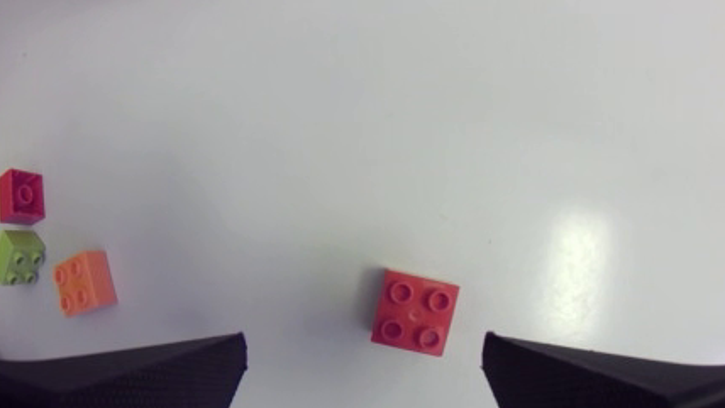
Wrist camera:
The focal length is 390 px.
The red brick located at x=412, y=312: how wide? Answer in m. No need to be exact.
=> 0.03
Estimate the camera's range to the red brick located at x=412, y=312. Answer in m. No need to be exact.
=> 0.16
